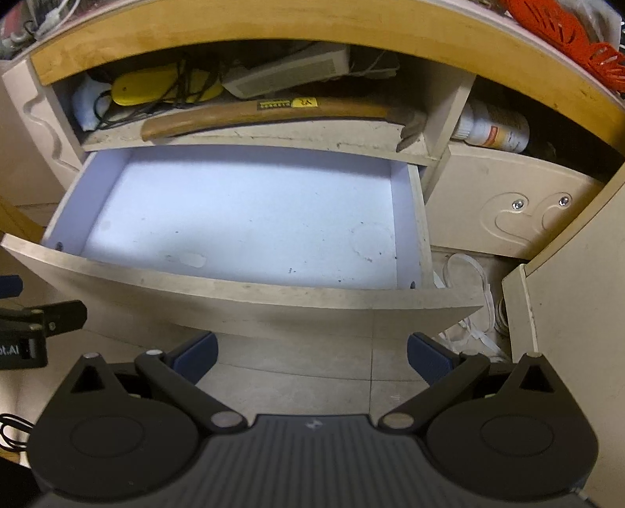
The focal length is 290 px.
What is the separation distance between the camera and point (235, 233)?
0.327 metres

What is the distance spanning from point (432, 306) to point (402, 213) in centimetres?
15.3

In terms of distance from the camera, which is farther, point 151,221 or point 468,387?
point 151,221

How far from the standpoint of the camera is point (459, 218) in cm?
32.2

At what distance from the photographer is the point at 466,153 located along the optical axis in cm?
24.3

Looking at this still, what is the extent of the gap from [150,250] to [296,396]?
9.87 inches

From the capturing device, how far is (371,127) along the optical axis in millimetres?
302

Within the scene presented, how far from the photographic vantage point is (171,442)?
0.143 feet

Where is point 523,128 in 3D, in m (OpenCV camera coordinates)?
(0.256, -0.155, 0.266)

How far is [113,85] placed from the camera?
262 millimetres

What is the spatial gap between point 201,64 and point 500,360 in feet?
1.865

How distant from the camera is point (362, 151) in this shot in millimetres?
292

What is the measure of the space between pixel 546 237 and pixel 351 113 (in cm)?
31.9

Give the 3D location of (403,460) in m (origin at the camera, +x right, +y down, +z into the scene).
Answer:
(0.016, 0.037, 0.041)

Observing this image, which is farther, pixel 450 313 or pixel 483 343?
pixel 483 343

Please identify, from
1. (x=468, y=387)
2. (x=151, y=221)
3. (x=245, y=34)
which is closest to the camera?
(x=468, y=387)

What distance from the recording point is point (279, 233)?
13.00 inches

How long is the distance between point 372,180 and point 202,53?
28.0 centimetres

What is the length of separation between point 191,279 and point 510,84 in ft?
1.014

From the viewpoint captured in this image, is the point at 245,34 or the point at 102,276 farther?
the point at 102,276

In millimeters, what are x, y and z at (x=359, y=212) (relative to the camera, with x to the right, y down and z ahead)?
(57, -51, 350)

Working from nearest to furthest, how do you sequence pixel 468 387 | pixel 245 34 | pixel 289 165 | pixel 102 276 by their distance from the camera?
pixel 468 387 < pixel 245 34 < pixel 102 276 < pixel 289 165

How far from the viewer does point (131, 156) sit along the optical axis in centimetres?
38.5
